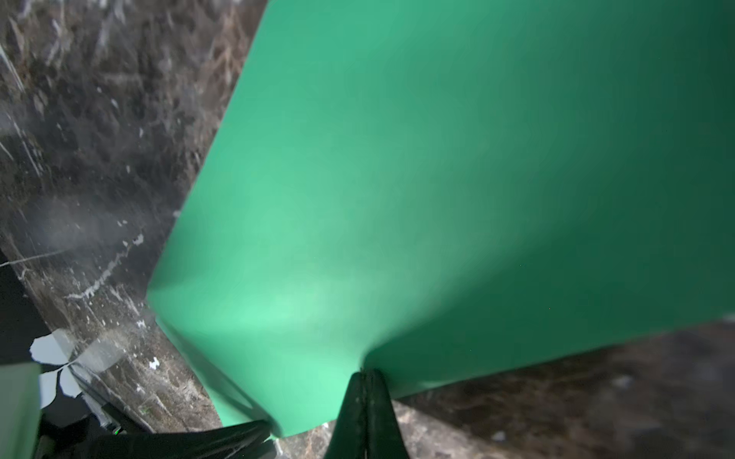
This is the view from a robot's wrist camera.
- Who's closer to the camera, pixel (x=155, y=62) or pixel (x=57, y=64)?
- I'd say pixel (x=155, y=62).
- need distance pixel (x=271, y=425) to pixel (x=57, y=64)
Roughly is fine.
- My estimate is 215 mm.
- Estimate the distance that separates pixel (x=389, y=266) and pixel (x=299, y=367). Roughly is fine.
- About 72 mm.
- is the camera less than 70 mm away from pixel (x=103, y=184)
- no
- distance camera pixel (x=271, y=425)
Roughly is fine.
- The depth is 154 mm.
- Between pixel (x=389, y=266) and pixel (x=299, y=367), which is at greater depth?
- Pixel (x=299, y=367), I'd say.
